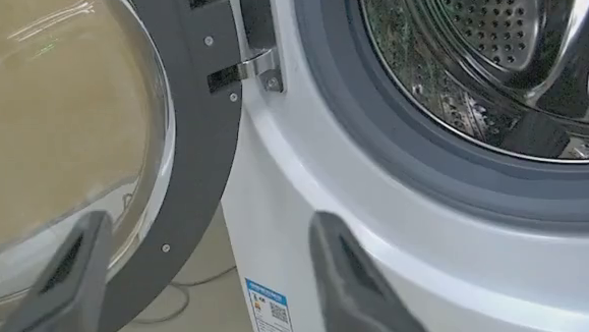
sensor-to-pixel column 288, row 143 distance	51 cm
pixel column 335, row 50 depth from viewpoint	45 cm
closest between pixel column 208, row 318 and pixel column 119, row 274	Pixel column 119, row 274
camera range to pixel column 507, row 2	71 cm
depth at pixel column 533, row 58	72 cm
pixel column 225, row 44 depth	43 cm
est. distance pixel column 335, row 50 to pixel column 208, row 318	53 cm
